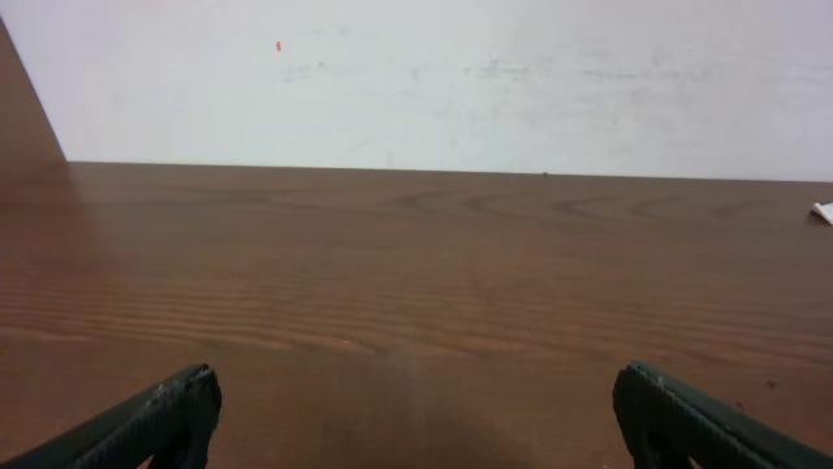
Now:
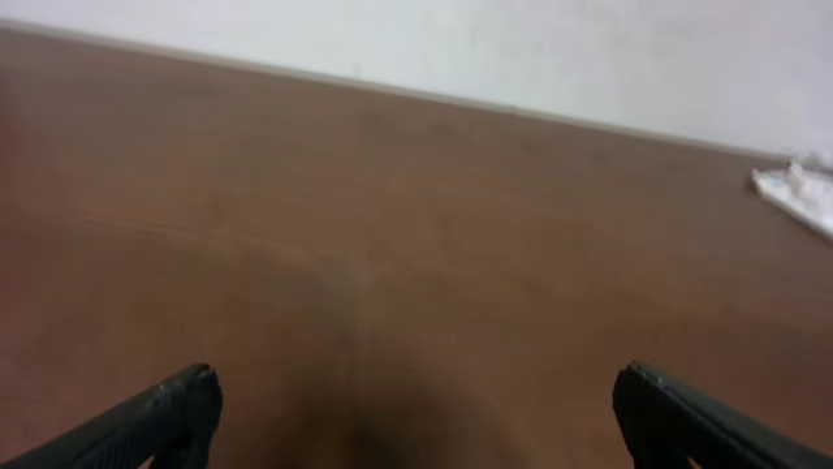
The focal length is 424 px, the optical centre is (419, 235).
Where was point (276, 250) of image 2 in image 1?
[328, 339]
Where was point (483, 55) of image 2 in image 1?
[507, 126]
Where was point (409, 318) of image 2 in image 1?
[464, 398]
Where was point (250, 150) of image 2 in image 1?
[298, 244]
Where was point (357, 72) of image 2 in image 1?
[391, 158]
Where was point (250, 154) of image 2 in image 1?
[299, 248]
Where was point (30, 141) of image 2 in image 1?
[112, 259]
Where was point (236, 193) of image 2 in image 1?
[287, 287]
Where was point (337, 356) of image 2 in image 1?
[394, 445]
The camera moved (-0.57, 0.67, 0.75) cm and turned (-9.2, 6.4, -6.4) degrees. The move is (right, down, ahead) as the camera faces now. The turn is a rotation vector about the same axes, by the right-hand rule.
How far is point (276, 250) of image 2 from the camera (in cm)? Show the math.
Same point in image 1: (328, 339)
Lens distortion: small
Corrected for the turn = (328, 339) rotated by (9.2, -6.4, 6.4) degrees = (272, 258)
Shift in y = 258 - 250 = 8 px, too small to triangulate
Estimated depth ≈ 31.9 cm
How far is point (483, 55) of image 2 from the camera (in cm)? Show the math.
Same point in image 1: (507, 126)
Lens distortion: small
Corrected for the turn = (507, 126) rotated by (9.2, -6.4, 6.4) degrees = (478, 61)
Shift in y = 61 - 55 = 6 px, too small to triangulate
Estimated depth ≈ 54.9 cm
